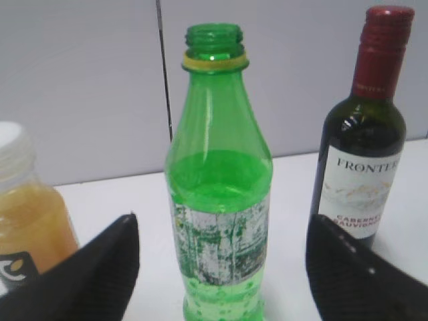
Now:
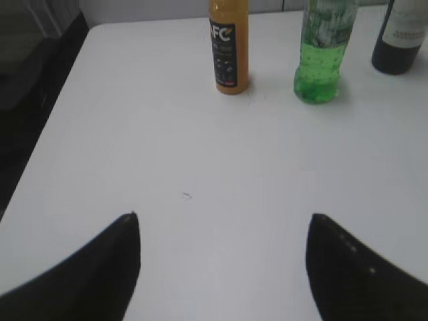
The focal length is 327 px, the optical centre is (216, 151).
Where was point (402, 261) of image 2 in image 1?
out of view
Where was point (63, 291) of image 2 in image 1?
on the gripper
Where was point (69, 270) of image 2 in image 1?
on the gripper
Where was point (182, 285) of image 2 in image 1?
out of view
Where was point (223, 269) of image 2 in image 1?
out of view
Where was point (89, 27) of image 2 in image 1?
out of view
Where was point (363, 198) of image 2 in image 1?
out of view
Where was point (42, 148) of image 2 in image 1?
out of view
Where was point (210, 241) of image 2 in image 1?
out of view
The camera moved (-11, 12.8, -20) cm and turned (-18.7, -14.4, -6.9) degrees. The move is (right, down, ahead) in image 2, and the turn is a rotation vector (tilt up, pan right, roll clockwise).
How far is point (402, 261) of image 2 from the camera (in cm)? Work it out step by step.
Same point in image 1: out of view, so can't triangulate
Depth by eye ~ 34.1 cm
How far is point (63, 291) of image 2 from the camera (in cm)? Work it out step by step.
Same point in image 1: it moves with the camera, so can't triangulate
Depth by eye ~ 7.1 cm
